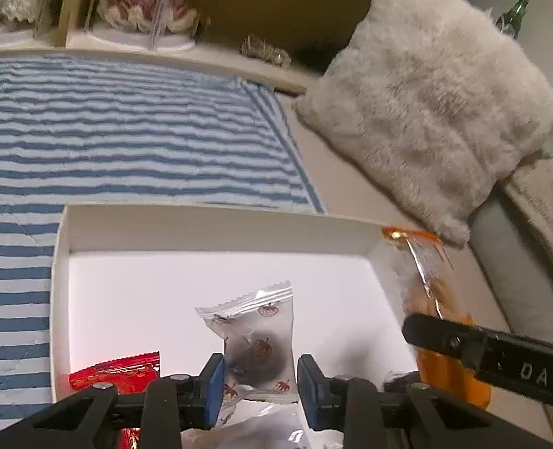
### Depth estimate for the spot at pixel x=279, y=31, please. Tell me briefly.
The spot at pixel x=279, y=31 lies at roughly 77 cm from the camera.

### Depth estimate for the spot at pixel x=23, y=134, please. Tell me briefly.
The spot at pixel x=23, y=134 lies at roughly 29 cm from the camera.

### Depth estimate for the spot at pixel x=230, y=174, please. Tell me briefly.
The spot at pixel x=230, y=174 lies at roughly 38 cm from the camera.

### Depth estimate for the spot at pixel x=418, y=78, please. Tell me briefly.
The spot at pixel x=418, y=78 lies at roughly 46 cm from the camera.

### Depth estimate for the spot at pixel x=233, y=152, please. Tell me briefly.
The spot at pixel x=233, y=152 lies at roughly 41 cm from the camera.

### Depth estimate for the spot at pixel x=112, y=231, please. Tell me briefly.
The spot at pixel x=112, y=231 lies at roughly 25 cm from the camera.

